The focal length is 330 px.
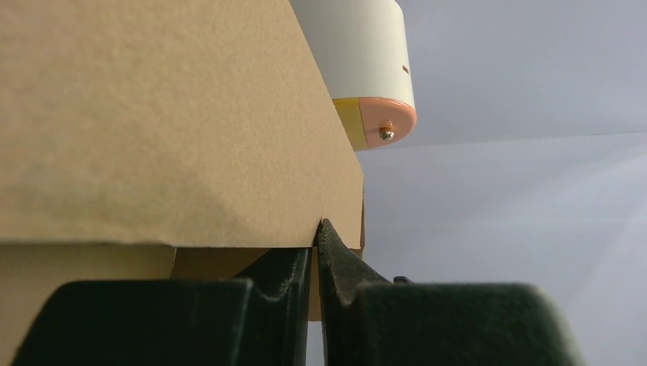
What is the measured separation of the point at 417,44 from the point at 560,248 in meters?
0.57

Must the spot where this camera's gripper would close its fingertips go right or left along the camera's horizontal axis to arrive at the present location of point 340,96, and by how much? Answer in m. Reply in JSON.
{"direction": "right", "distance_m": 0.031}

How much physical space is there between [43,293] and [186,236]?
0.20 metres

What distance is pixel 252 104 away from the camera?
87 millimetres

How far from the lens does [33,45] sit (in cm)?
3.9

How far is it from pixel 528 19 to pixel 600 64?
0.674 feet

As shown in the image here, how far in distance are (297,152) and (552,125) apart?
92.0cm

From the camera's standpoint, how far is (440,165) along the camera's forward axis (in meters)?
0.91

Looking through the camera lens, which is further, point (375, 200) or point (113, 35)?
point (375, 200)

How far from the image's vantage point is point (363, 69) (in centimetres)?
42.4

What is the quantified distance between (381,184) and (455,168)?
20.4cm

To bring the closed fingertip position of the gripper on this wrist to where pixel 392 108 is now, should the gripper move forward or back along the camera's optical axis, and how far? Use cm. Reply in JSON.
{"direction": "forward", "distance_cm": 29.1}

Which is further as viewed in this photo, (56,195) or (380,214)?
(380,214)

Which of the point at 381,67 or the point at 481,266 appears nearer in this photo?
the point at 381,67

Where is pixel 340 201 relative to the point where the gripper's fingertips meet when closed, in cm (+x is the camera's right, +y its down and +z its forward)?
(1.5, -0.9, 3.7)

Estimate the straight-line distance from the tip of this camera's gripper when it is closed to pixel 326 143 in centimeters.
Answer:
3.9

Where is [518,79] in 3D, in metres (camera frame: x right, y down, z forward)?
(0.419, -0.222, 0.681)

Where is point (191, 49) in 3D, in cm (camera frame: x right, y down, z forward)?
(-2.5, -2.7, 6.4)

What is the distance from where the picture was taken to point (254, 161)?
89 millimetres

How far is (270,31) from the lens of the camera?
0.317 ft

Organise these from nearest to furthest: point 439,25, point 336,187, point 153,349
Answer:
point 153,349, point 336,187, point 439,25

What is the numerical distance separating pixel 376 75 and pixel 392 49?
0.06 m

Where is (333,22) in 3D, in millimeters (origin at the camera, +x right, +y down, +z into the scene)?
(21, -219, 440)

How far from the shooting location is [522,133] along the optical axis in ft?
2.79

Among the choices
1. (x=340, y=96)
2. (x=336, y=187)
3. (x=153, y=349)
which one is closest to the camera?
(x=153, y=349)

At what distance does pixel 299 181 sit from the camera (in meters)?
0.12

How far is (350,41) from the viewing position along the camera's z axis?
0.43 metres
